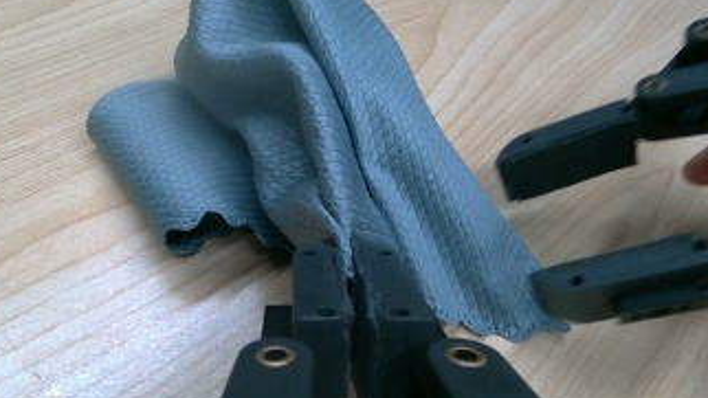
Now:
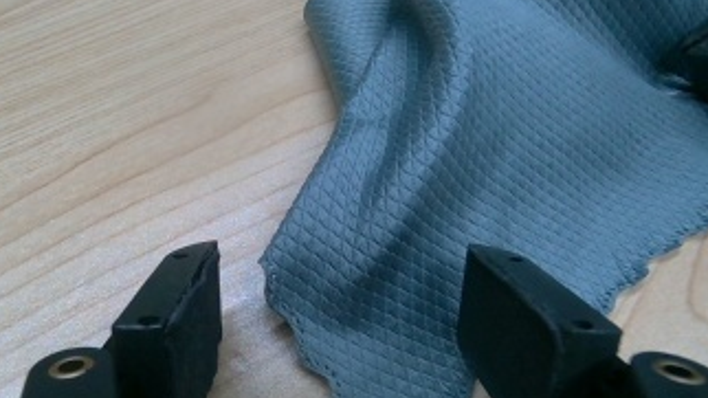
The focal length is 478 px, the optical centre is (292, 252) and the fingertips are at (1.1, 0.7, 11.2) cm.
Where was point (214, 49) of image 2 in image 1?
out of view
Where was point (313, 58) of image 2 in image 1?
[104, 173]
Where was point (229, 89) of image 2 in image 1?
out of view
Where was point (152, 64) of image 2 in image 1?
out of view
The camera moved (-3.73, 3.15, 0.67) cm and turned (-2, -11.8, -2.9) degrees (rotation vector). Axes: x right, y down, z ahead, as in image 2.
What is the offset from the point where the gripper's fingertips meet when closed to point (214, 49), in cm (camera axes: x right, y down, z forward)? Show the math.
Same point in image 1: out of view, so can't triangulate
Estimated depth ≈ 15.9 cm
Right of the camera = (x − centre x) × depth / focal length = (214 − 292) × 15.9 / 478 = -2.6 cm
Down from the camera = (y − centre y) × depth / focal length = (49 − 252) × 15.9 / 478 = -6.8 cm
Offset = (right, down, depth) − fingertips = (-2.6, -6.8, 15.9) − (1.1, 0.7, 11.2) = (-3.7, -7.5, 4.7) cm
Between the fingers? no
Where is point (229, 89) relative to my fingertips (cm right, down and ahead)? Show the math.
Same point in image 1: out of view, so can't triangulate
Estimated depth ≈ 14.9 cm
Right of the camera = (x − centre x) × depth / focal length = (229 − 292) × 14.9 / 478 = -2.0 cm
Down from the camera = (y − centre y) × depth / focal length = (89 − 252) × 14.9 / 478 = -5.1 cm
Offset = (right, down, depth) − fingertips = (-2.0, -5.1, 14.9) − (1.1, 0.7, 11.2) = (-3.1, -5.8, 3.7) cm
Between the fingers? no
